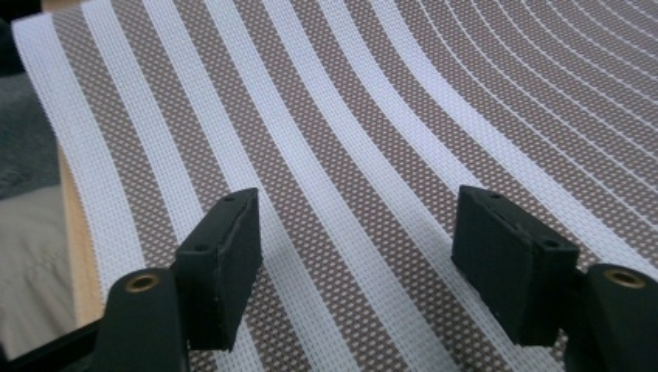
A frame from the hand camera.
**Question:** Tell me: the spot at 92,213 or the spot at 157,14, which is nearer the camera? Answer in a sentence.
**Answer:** Of the spot at 92,213 and the spot at 157,14, the one in front from the camera's view is the spot at 92,213.

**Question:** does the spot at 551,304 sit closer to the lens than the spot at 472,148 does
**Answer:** yes

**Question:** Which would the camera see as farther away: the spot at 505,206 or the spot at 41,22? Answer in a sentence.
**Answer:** Of the spot at 505,206 and the spot at 41,22, the more remote from the camera is the spot at 41,22.

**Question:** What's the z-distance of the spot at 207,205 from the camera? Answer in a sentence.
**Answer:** In this image, the depth of the spot at 207,205 is roughly 11.8 centimeters.

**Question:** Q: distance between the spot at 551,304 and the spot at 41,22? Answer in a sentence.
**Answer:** The actual distance between the spot at 551,304 and the spot at 41,22 is close to 19.1 centimeters.

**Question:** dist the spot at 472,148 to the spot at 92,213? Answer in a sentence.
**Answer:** distance from the spot at 472,148 to the spot at 92,213 is roughly 14.1 centimeters

